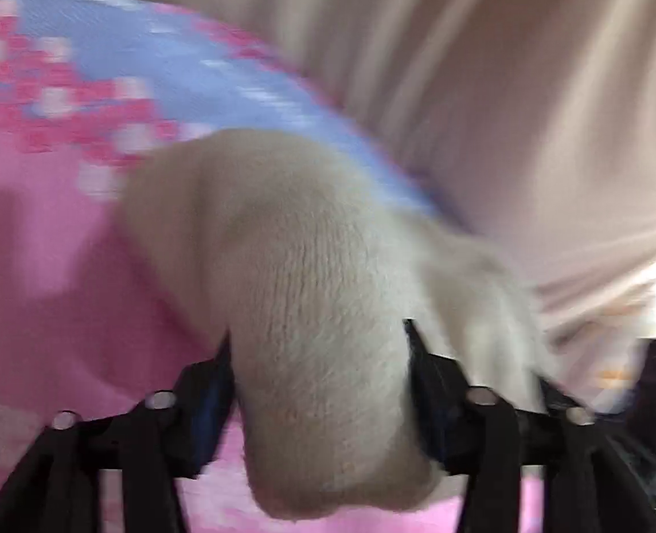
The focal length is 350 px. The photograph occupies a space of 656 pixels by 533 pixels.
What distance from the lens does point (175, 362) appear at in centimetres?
23.8

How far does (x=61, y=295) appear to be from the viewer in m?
0.191

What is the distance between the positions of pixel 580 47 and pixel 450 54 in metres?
0.205

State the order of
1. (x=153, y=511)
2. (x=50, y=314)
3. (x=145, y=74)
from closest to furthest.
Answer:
(x=153, y=511) → (x=50, y=314) → (x=145, y=74)

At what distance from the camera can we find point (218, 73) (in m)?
0.371

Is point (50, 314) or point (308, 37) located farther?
point (308, 37)

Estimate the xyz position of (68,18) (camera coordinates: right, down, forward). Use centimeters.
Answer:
(-27.6, -25.6, 22.0)

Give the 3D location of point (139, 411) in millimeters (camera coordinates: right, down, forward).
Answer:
(-45, 36, 71)

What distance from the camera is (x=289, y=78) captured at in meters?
0.503

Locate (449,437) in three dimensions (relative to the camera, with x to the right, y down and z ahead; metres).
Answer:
(0.029, 0.041, 0.072)

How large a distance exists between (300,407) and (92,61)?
14.24 inches

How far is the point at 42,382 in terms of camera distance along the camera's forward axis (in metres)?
0.162

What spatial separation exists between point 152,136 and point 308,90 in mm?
333

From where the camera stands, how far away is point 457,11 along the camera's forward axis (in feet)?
1.192

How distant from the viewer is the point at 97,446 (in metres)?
0.064

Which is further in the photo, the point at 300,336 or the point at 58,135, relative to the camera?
the point at 58,135

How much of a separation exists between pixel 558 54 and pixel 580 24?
0.062 m

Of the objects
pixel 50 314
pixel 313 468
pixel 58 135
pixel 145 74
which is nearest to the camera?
pixel 313 468

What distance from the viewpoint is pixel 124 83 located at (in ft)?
0.874

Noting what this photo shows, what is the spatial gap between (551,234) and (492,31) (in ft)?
1.562

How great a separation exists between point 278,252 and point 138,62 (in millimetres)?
334

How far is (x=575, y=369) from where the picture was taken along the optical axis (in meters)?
0.871

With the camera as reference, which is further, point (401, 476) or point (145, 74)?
point (145, 74)
